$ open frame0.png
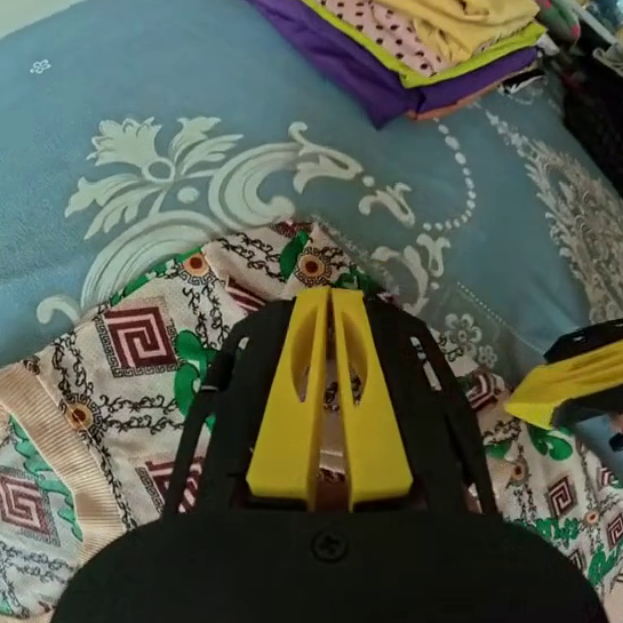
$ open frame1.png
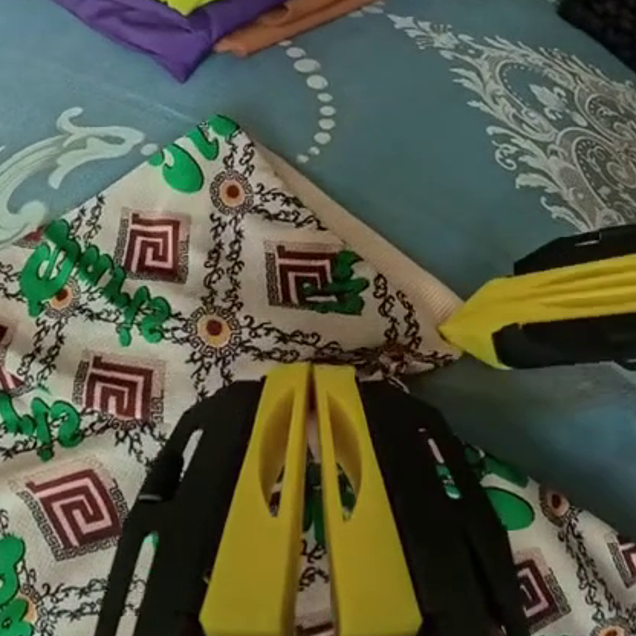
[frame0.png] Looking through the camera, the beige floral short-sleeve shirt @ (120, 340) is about 0.157 meters away.
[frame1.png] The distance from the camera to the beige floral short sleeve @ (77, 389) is 0.175 meters.
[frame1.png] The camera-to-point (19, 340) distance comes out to 0.181 meters.
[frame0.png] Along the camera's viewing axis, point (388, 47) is 0.206 meters out.
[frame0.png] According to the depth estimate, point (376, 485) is 0.062 meters from the camera.
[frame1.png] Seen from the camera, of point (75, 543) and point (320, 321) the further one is point (320, 321).
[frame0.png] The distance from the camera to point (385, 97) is 0.241 meters.
